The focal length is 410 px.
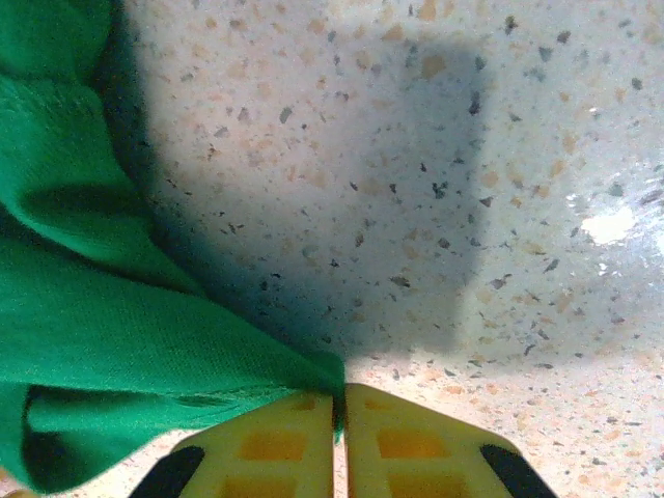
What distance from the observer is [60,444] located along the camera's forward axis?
0.394 ft

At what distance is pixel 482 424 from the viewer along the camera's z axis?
0.340 ft

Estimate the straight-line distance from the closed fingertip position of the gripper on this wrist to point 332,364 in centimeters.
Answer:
1.3

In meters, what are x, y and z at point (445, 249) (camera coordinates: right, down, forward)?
(0.024, -0.001, 0.086)

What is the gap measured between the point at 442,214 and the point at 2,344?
0.298 feet

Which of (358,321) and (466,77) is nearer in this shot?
(466,77)

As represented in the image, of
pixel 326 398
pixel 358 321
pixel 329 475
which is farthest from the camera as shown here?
pixel 358 321

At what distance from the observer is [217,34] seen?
79mm

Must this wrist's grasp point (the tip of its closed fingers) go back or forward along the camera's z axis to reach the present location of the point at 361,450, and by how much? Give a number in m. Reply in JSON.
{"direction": "back", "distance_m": 0.031}

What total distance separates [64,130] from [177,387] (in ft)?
0.181

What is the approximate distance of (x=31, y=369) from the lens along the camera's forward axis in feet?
0.268

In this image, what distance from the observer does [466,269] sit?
86 mm

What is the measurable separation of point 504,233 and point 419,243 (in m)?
0.017

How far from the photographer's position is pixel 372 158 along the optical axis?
0.268 ft

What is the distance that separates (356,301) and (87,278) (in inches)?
2.27

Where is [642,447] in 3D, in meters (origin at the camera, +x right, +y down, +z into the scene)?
(0.072, 0.045, 0.094)

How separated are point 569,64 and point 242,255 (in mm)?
77

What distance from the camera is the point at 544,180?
0.244 feet

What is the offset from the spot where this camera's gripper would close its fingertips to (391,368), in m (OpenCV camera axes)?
(0.013, -0.005, 0.011)

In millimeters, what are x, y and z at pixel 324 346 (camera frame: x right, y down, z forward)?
(-2, 24, 107)

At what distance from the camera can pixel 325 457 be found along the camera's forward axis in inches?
2.39

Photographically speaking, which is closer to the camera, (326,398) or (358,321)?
(326,398)

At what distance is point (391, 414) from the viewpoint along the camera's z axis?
74 millimetres

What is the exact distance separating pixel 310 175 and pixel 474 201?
0.111 feet

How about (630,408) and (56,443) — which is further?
(56,443)

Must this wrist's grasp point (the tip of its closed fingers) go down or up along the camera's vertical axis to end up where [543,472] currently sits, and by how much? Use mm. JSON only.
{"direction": "down", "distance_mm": 23}

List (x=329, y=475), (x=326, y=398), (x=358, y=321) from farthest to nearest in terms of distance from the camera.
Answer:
(x=358, y=321)
(x=326, y=398)
(x=329, y=475)
